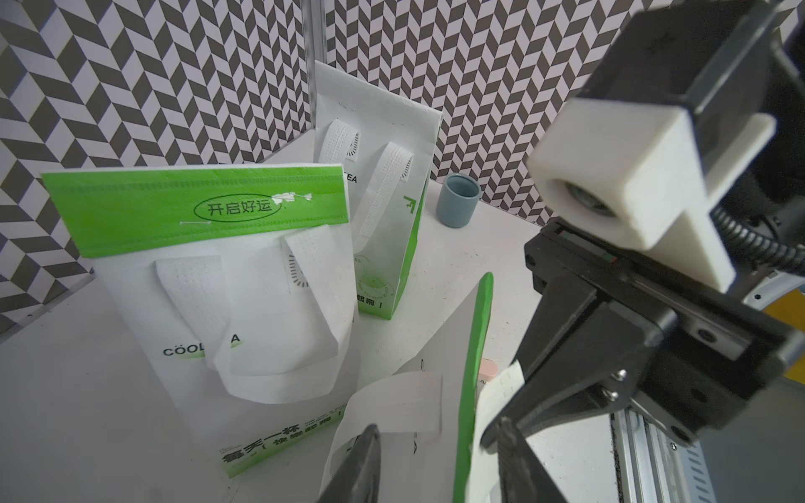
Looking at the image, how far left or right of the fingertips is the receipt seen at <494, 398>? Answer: 1.0in to the right
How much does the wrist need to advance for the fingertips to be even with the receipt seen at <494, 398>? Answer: about 0.5in
